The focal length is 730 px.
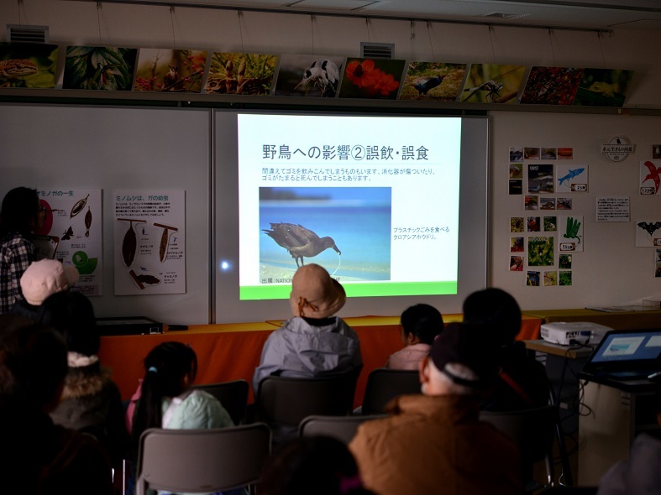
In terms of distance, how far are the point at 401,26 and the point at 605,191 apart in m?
2.19

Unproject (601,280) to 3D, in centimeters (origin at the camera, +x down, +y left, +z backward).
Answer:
(28, -226, -613)

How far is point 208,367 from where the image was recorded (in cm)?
489

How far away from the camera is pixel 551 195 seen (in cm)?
594

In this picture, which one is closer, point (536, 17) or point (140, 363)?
point (140, 363)

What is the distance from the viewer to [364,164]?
546cm

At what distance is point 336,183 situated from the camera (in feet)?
17.8

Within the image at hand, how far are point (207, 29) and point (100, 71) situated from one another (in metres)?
0.79

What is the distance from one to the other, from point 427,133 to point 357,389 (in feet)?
6.55

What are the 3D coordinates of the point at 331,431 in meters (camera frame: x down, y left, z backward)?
(0.63, 0.00, -2.52)

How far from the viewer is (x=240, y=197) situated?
5230 millimetres

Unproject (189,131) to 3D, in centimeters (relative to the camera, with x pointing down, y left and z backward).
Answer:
(-81, 99, -512)

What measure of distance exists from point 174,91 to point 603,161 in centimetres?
350

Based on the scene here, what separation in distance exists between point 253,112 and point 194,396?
3.03 metres

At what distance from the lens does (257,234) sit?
5278 mm

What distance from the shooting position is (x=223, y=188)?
17.0 feet

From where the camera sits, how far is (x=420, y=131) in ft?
18.2

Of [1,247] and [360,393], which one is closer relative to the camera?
[1,247]

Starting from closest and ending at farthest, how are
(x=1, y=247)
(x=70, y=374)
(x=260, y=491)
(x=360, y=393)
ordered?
(x=260, y=491) < (x=70, y=374) < (x=1, y=247) < (x=360, y=393)

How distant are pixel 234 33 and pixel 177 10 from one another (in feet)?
1.36

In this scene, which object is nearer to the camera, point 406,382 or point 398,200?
point 406,382

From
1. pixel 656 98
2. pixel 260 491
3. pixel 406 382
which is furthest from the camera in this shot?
pixel 656 98

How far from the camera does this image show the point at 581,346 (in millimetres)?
4263
